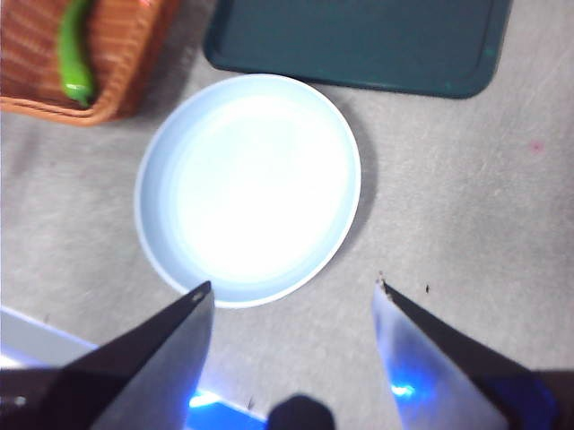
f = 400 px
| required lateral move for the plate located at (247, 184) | left |
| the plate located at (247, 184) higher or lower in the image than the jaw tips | higher |
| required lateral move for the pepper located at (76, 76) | left |
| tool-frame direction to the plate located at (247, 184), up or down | down |
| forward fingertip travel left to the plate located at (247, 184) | 24.1 centimetres |
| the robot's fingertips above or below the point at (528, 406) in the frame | above |
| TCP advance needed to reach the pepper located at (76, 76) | 31.8 centimetres |
